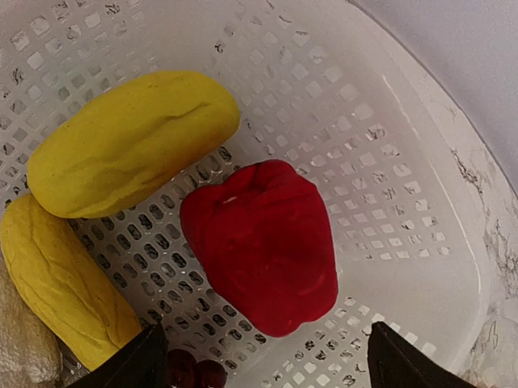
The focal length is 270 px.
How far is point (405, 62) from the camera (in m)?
0.24
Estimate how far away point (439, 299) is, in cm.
12.8
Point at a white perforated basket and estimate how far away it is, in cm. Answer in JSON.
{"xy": [405, 203], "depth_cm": 12.6}
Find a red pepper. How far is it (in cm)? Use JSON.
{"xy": [261, 243], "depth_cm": 11.2}
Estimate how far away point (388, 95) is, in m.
0.10
